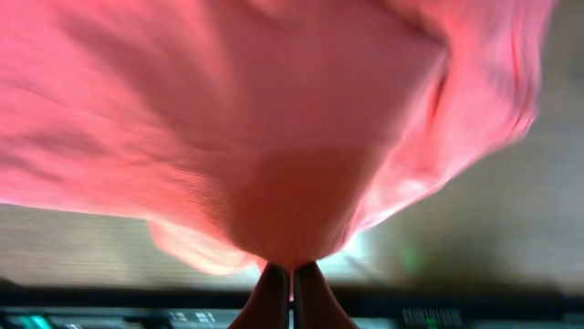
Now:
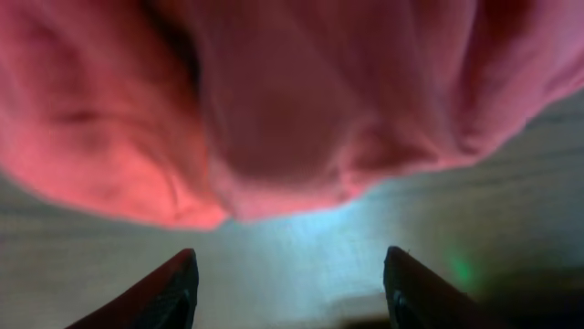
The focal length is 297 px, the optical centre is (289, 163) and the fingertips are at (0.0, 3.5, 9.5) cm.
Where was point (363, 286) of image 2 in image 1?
[341, 273]
